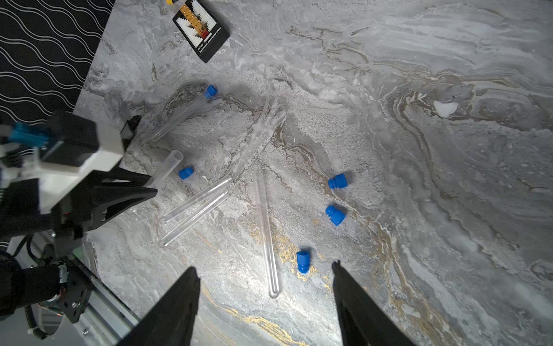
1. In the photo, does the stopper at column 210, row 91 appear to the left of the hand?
Yes
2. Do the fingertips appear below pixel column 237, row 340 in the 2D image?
No
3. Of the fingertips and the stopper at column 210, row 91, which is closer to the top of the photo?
The stopper at column 210, row 91
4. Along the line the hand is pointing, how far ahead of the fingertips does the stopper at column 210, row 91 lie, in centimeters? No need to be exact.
30 centimeters
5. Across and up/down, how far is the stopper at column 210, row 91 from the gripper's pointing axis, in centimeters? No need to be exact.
Left 11 centimeters, then up 5 centimeters
